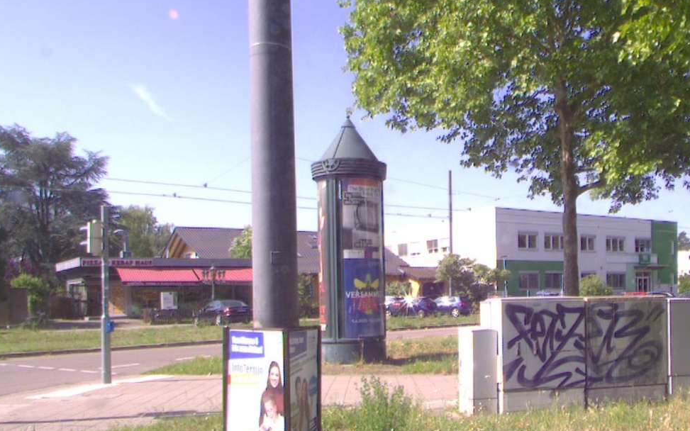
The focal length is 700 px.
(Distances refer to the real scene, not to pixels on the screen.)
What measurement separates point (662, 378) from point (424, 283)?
174ft

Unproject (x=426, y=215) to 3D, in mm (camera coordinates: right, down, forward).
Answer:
(4270, -20, 36172)

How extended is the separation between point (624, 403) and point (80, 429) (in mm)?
6616

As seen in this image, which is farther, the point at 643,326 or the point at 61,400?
the point at 61,400

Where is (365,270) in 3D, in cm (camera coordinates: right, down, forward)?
(48, 117, 1559)

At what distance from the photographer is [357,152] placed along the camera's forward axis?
625 inches

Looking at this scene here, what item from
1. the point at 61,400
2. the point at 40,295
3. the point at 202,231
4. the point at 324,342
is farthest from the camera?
the point at 202,231

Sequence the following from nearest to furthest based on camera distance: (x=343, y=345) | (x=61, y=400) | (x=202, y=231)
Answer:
(x=61, y=400)
(x=343, y=345)
(x=202, y=231)

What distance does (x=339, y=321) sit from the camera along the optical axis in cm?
1540

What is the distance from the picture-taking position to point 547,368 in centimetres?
820

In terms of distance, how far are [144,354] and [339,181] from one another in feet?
24.8

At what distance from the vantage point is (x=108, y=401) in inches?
432

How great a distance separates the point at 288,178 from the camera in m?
4.82

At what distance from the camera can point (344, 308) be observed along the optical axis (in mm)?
15355

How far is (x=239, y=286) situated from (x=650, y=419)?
4723 centimetres

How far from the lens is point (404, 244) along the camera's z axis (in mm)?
78972

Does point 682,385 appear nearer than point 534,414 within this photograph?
No

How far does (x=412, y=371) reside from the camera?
47.7 ft

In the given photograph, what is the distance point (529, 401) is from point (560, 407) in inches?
15.3

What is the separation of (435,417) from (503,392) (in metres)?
1.20

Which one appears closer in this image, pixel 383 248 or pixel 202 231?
pixel 383 248

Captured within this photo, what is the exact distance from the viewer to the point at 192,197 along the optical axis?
102ft

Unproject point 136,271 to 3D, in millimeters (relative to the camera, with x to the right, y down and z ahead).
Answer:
(-13415, 3649, 47957)
